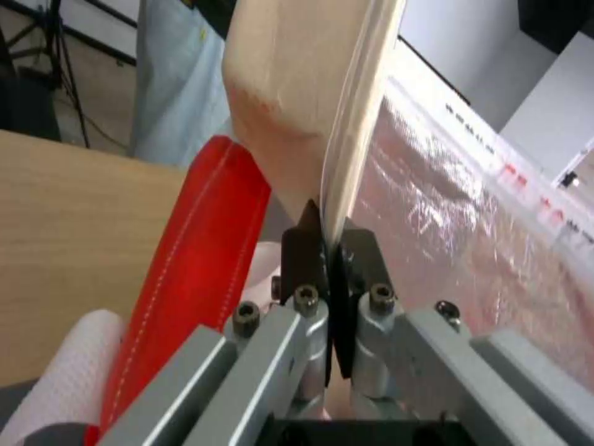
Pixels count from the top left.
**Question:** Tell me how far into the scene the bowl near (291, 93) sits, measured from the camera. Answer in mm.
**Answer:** ~147 millimeters

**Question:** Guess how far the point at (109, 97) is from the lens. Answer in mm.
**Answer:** ~1984 millimeters

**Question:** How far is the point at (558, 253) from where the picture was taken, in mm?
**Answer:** ~253 millimeters

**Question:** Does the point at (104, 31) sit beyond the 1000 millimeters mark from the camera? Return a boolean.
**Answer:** true

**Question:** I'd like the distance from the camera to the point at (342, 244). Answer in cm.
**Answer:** ~12.2 centimeters

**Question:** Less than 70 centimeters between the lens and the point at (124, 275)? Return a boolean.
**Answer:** true

